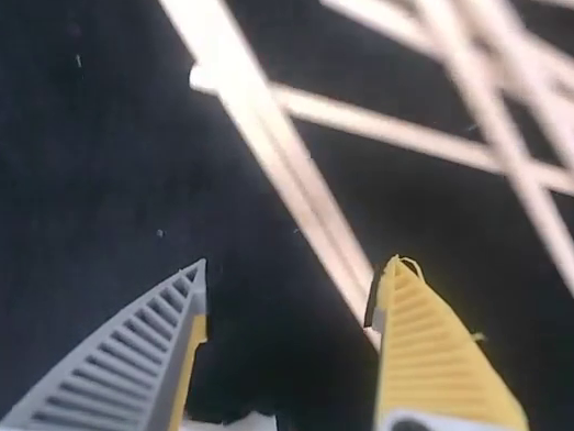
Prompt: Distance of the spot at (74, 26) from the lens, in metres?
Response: Approximately 0.117 m

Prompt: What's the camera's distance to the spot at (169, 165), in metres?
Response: Approximately 0.136 m

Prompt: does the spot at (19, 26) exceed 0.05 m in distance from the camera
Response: Yes

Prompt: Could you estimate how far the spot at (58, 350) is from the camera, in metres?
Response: Approximately 0.169 m

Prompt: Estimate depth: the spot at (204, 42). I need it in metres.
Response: Approximately 0.119 m

